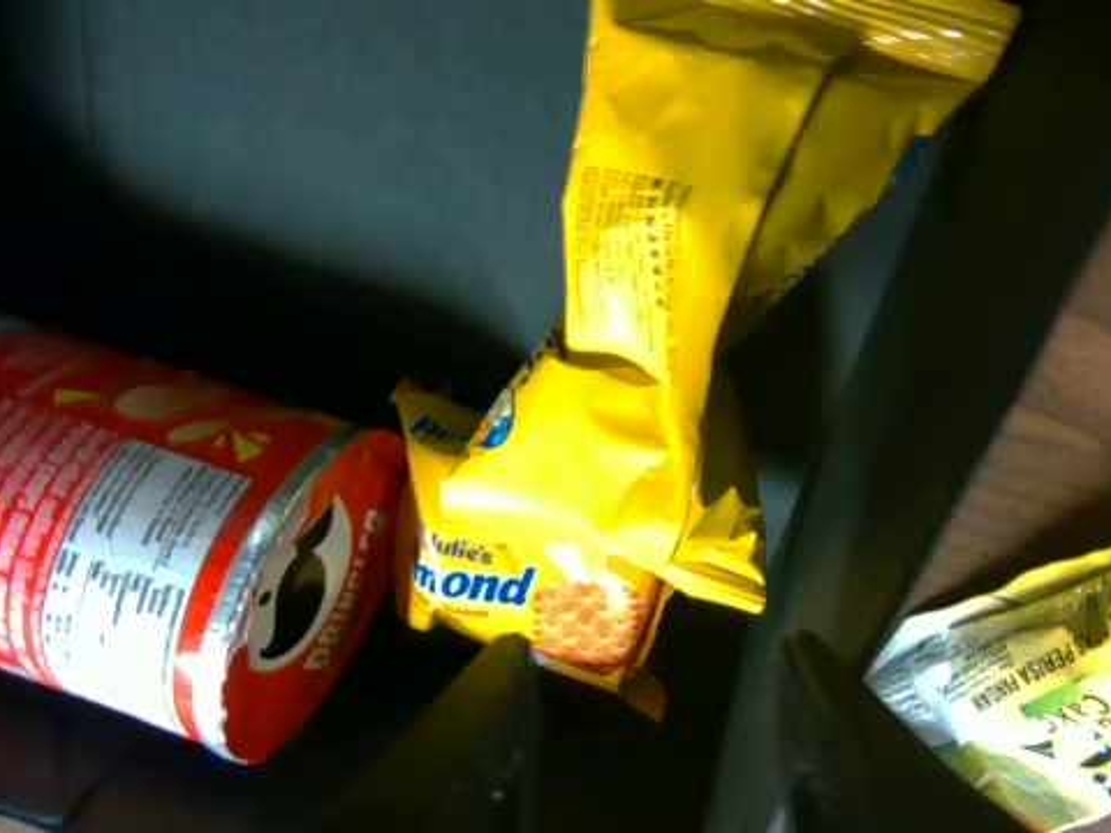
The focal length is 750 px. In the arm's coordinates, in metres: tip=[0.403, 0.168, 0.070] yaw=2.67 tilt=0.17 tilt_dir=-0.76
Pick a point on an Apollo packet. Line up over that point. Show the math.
Apollo packet: pixel (1089, 672)
Going straight down, the gripper lands at: (683, 539)
Error right in the image ~ 0.074 m
Error up in the image ~ -0.028 m
Image right, in the arm's axes = (cos(yaw), sin(yaw)) = (cos(2.67), sin(2.67)) = (-0.891, 0.454)
Image up, in the arm's axes = (-sin(yaw), cos(yaw)) = (-0.454, -0.891)
Move = error right * image right + error up * image up = 0.074 * (-0.891, 0.454) + (-0.028) * (-0.454, -0.891) = (-0.053, 0.059) m
New position = tip + move = (0.403, 0.168) + (-0.053, 0.059) = (0.350, 0.227) m
Distance to move = sqrt((-0.053)**2 + 0.059**2) = 0.079 m
Already lined up (within 0.02 m)? 0.079 >= 0.02, so no
